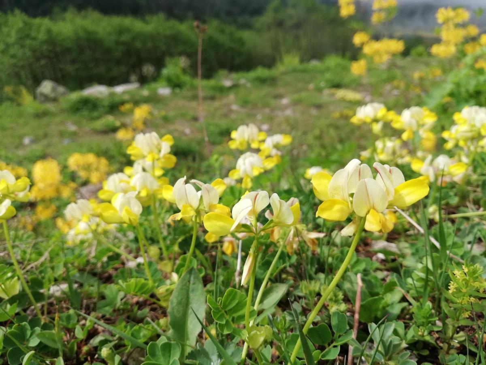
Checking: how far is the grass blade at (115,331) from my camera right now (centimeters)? 14 centimeters
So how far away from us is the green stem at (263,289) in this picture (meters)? 0.14 meters
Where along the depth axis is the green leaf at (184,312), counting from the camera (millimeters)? 159 millimeters
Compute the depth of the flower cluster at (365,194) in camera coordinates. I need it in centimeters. 12 centimeters
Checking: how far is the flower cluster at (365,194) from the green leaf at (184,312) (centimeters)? 8 centimeters
